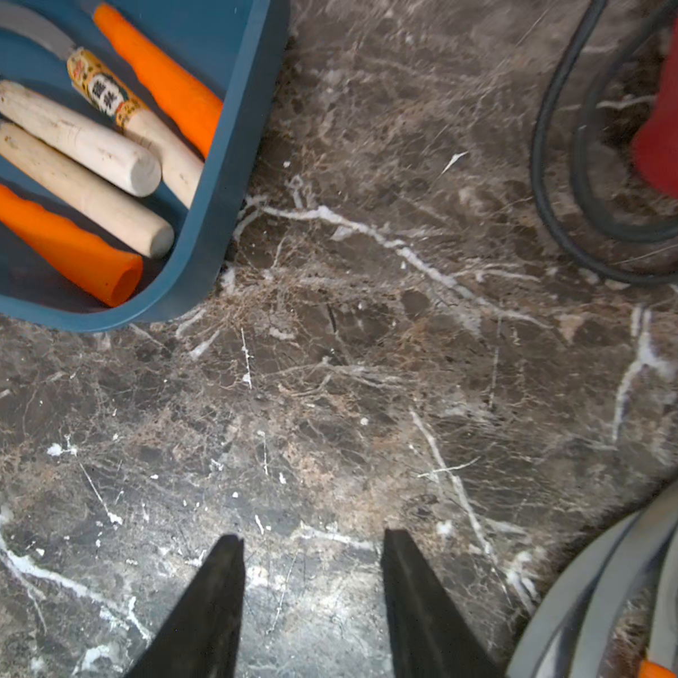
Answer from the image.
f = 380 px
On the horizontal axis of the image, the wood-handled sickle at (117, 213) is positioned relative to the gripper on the left.
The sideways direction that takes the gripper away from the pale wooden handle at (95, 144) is right.
